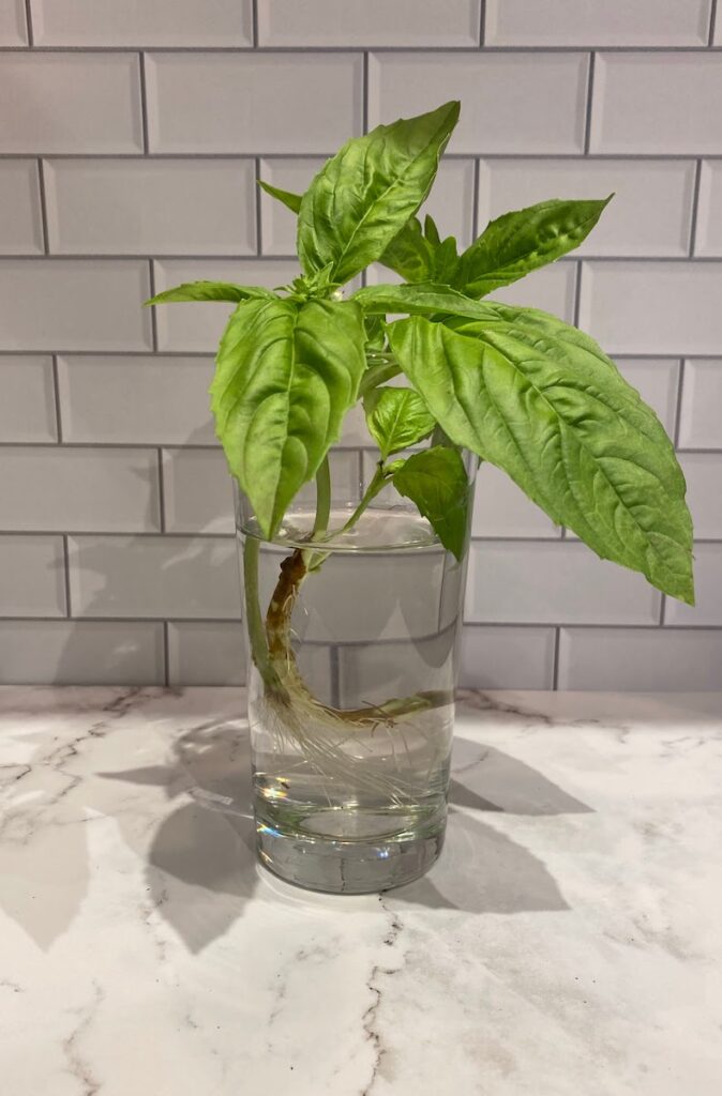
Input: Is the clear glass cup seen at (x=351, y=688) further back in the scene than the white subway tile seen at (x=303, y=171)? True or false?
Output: false
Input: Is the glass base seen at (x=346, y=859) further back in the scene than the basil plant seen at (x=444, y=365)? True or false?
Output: true
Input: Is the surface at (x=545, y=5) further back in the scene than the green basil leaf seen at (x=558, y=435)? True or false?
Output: true
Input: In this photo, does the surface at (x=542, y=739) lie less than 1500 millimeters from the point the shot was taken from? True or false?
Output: true
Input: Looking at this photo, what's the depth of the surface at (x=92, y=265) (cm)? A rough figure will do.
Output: 65
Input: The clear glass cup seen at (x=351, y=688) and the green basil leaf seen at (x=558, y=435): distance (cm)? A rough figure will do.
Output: 13
